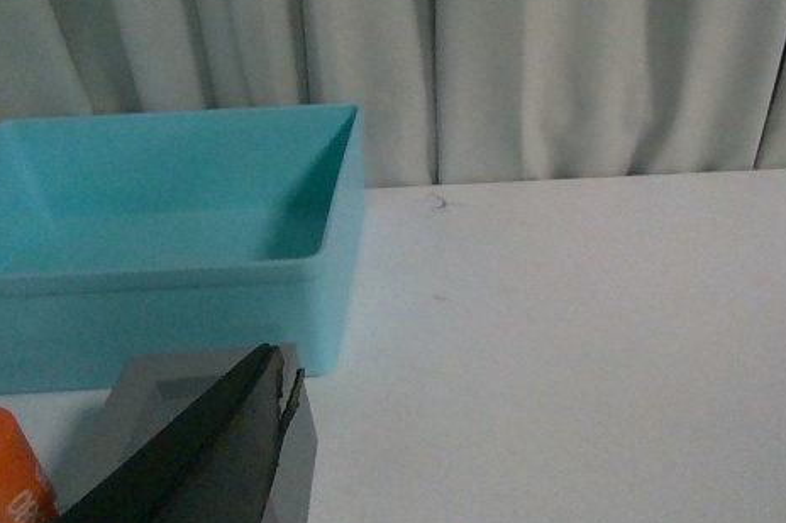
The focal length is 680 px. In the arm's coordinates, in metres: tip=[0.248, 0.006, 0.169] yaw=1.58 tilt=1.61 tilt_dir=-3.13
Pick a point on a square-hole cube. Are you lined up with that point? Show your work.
Square-hole cube: pixel (182, 378)
Spot straight below the gripper: below the picture
Error right in the picture ~ -0.167 m
Error up in the picture ~ 0.189 m
Picture right, in the arm's axes = (cos(yaw), sin(yaw)) = (cos(1.58), sin(1.58)) = (-0.009, 1.000)
Picture up, in the arm's axes = (-sin(yaw), cos(yaw)) = (-1.000, -0.009)
Move = error right * picture right + error up * picture up = -0.167 * (-0.009, 1.000) + 0.189 * (-1.000, -0.009) = (-0.187, -0.169) m
Target = tip + move = (0.248, 0.006) + (-0.187, -0.169) = (0.061, -0.163) m
Distance to move = sqrt((-0.187)**2 + (-0.169)**2) = 0.252 m
Lined up (within 0.02 m)? 0.252 >= 0.02, so no
